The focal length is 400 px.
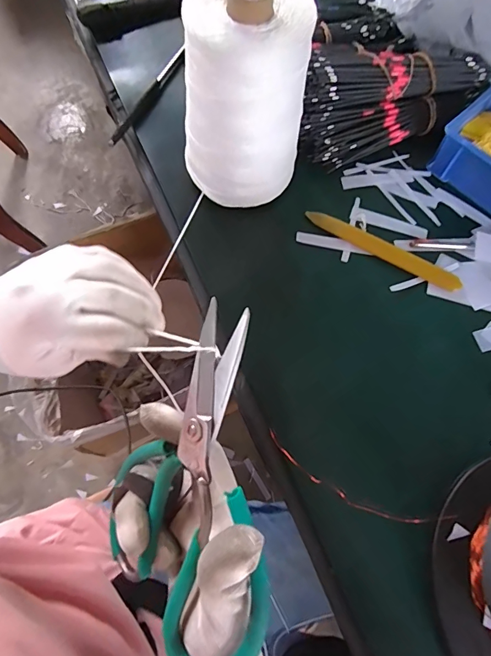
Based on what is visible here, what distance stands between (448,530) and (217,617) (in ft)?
0.671

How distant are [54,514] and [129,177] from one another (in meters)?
1.208

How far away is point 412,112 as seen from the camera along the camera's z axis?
0.433 m

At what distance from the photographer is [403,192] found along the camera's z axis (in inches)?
17.14

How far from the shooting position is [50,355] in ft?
0.871

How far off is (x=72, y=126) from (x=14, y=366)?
5.005 feet

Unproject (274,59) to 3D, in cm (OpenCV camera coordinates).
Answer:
(2.1, -18.9, 28.4)

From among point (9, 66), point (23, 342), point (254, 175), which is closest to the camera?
point (23, 342)

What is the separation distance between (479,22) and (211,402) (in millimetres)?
470

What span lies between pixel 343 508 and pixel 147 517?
0.160 meters

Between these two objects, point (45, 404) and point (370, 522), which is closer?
point (370, 522)

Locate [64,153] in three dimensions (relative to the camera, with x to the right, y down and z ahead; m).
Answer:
(-0.648, -0.624, 1.443)

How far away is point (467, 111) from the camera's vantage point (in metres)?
0.411

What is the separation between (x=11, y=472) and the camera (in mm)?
1069

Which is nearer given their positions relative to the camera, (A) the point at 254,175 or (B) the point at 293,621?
(A) the point at 254,175

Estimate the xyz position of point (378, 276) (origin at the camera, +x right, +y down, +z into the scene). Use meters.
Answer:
(0.131, -0.051, 0.395)

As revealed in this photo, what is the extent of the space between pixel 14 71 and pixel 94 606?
192.5cm

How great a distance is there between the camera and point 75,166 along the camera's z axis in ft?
4.686

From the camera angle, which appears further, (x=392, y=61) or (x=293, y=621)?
(x=293, y=621)

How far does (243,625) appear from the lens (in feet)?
0.611

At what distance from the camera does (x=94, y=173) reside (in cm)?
141.7

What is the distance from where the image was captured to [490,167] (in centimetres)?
39.1

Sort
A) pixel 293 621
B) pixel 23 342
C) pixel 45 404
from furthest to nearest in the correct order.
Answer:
pixel 45 404
pixel 293 621
pixel 23 342
